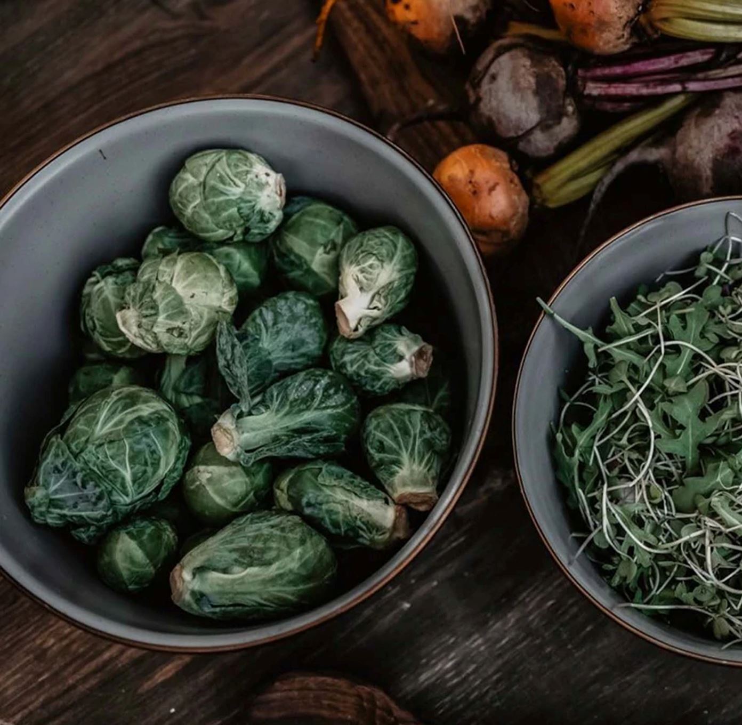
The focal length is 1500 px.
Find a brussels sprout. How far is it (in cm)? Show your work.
Position in the image: (256, 569)
Edges: (171, 587), (333, 554)
Size in the image = sqrt((333 - 171)**2 + (587 - 554)**2) = 165 px
Physical size ~ 5.7 cm
Depth = focal length * physical size / size in the image = 1500 * 5.7 / 165 = 51.8 cm
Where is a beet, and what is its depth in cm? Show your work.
Position in the image: (522, 98)
Edges: (486, 49), (559, 148)
Size in the image = sqrt((559 - 486)**2 + (148 - 49)**2) = 123 px
Physical size ~ 4.8 cm
Depth = focal length * physical size / size in the image = 1500 * 4.8 / 123 = 58.5 cm
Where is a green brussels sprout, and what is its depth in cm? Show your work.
Position in the image: (107, 461)
Edges: (35, 520), (171, 409)
Size in the image = sqrt((171 - 35)**2 + (520 - 409)**2) = 176 px
Physical size ~ 6.1 cm
Depth = focal length * physical size / size in the image = 1500 * 6.1 / 176 = 52.0 cm
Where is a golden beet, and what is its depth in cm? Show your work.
Position in the image: (486, 195)
Edges: (461, 147), (513, 242)
Size in the image = sqrt((513 - 461)**2 + (242 - 147)**2) = 108 px
Physical size ~ 4.2 cm
Depth = focal length * physical size / size in the image = 1500 * 4.2 / 108 = 58.3 cm
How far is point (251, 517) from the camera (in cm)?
52.7
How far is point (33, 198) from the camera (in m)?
0.539
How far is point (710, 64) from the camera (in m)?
0.578
